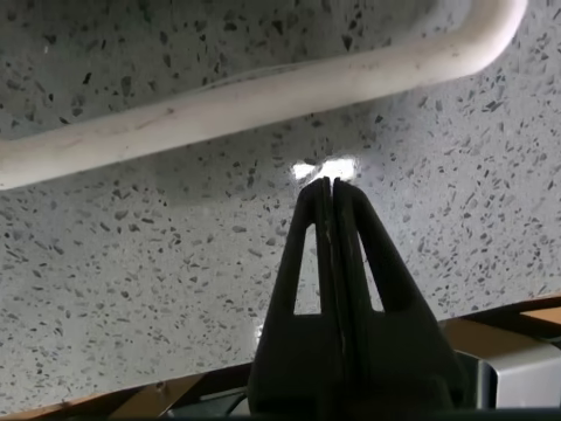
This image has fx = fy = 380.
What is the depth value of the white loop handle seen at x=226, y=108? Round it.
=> 9 cm from the camera.
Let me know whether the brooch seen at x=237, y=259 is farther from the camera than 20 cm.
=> I can't see the brooch here.
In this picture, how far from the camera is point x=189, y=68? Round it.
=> Point x=189, y=68 sits about 12 cm away.
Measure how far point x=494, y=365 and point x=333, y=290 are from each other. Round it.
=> Roughly 24 cm.
